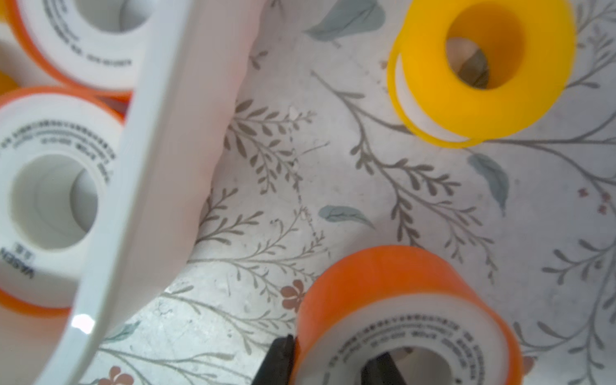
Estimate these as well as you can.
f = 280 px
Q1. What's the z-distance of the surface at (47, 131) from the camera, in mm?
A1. 100 mm.

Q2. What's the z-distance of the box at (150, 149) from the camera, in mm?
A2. 62 mm.

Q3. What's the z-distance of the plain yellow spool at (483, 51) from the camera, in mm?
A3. 112 mm.

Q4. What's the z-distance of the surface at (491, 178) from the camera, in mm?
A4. 114 mm.

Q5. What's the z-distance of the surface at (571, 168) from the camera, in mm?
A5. 111 mm.

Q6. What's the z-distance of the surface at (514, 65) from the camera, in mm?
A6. 94 mm.

